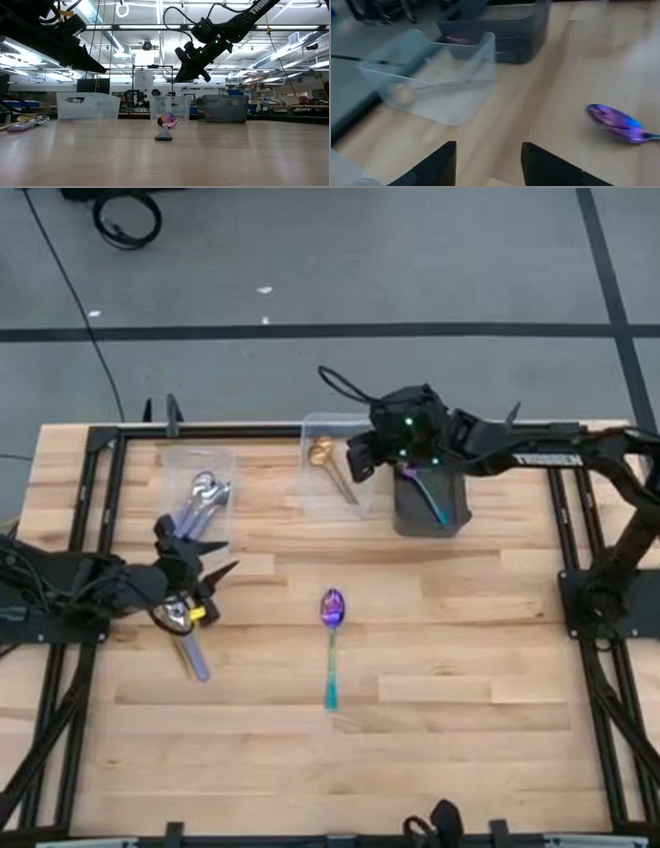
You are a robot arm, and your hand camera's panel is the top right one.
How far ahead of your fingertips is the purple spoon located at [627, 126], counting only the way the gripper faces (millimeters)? 125 mm
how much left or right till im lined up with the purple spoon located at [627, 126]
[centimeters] 15.6 cm to the right
